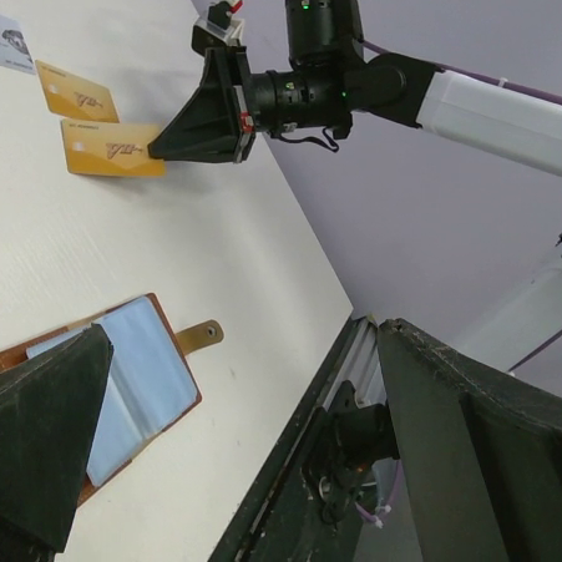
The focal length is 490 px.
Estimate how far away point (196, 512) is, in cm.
37.4
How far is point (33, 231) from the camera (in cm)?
35.3
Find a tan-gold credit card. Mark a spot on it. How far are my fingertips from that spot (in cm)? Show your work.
Where the fingertips would meet: pixel (244, 330), depth ≈ 14.9 cm
Tan-gold credit card: pixel (75, 97), depth ≈ 45.1 cm
Forward = object depth − fingertip depth = 45.1 − 14.9 = 30.2 cm
Right of the fingertips ≈ -17.0 cm
Down from the fingertips ≈ -17.8 cm
Straight-line distance = √(forward² + right² + down²) = √(30.2² + (-17.0)² + (-17.8)²) = 39.0 cm
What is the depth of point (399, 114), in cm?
45.0
